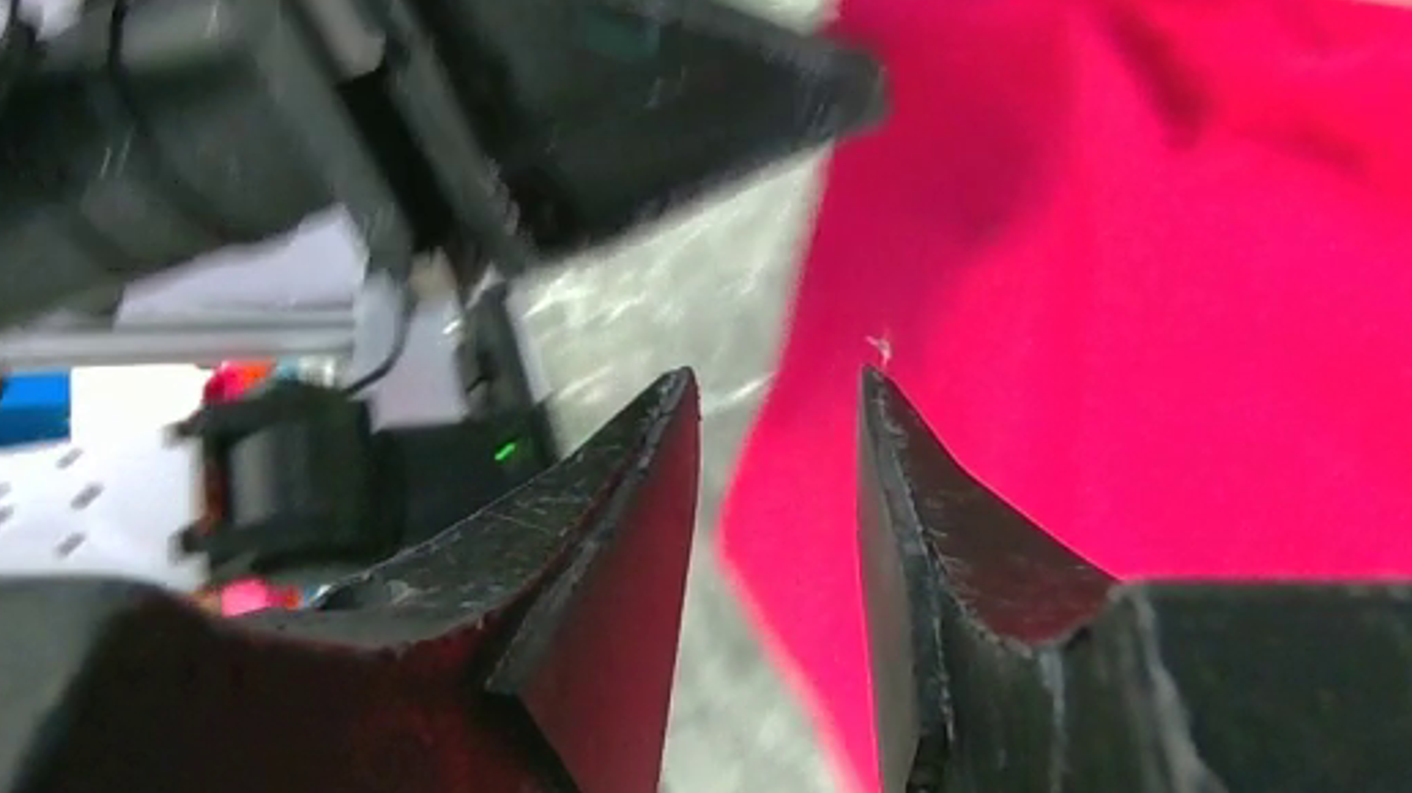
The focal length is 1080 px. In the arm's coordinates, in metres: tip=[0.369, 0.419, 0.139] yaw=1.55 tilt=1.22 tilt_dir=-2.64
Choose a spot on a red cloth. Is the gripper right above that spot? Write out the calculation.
Red cloth: at (1262, 269)
Where the gripper would land: (1197, 382)
Offset right in the image ≈ 0.013 m
Offset up in the image ≈ 0.021 m
Image right, in the arm's axes = (cos(yaw), sin(yaw)) = (cos(1.55), sin(1.55)) = (0.021, 1.000)
Image up, in the arm's axes = (-sin(yaw), cos(yaw)) = (-1.000, 0.021)
Move = offset right × image right + offset up × image up = 0.013 × (0.021, 1.000) + 0.021 × (-1.000, 0.021) = (-0.021, 0.013) m
Goal = tip + move = (0.369, 0.419) + (-0.021, 0.013) = (0.348, 0.432) m
Distance to move = √((-0.021)² + 0.013²) = 0.025 m
Lined up (within 0.02 m)? 0.025 ≥ 0.02, so no
